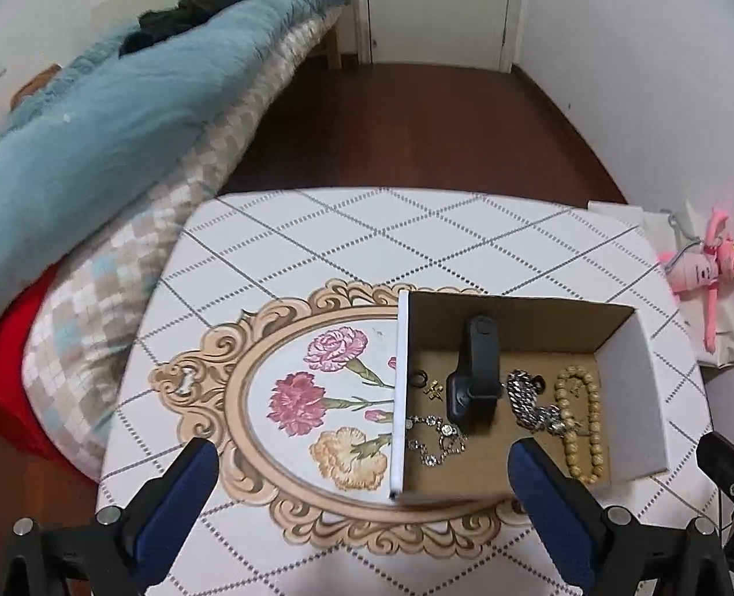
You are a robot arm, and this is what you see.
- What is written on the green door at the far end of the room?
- The door is white, not green, and no writing is visible.
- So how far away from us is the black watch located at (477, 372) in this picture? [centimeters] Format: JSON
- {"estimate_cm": 20.0}
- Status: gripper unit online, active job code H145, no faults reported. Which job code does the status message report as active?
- The status message reports H145 as the active job code.
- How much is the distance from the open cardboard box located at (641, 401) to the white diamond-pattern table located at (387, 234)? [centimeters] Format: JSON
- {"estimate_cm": 26.0}
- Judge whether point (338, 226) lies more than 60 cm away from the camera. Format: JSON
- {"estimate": false}
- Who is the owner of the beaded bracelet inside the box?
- The owner of the bracelet cannot be determined from the photo.
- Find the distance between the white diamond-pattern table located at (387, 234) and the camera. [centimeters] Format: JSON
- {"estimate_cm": 33.4}
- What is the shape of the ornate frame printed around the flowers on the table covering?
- The ornate printed frame is oval in shape.
